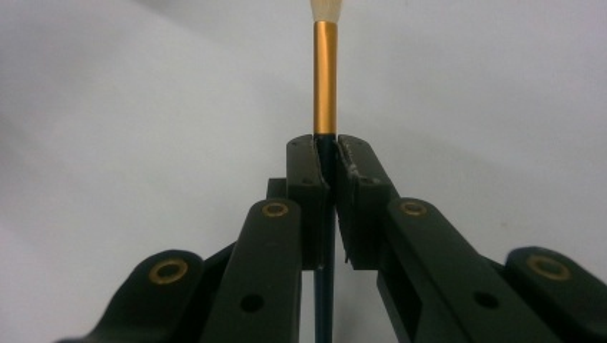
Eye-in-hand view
From the camera's viewpoint, the closer of point (540, 116) and point (30, 129) is point (540, 116).
From the camera's viewpoint, the closer of point (153, 195) and point (362, 229) is point (362, 229).
Looking through the camera, point (146, 49) is about 18.5 cm away.
Measured in 3D, the distance from point (241, 86) to point (540, 116) is 14.1 cm.
From where the picture was taken, point (288, 65) is about 16.4 cm away.
From point (146, 49) to point (153, 195) it is 9.0 cm.
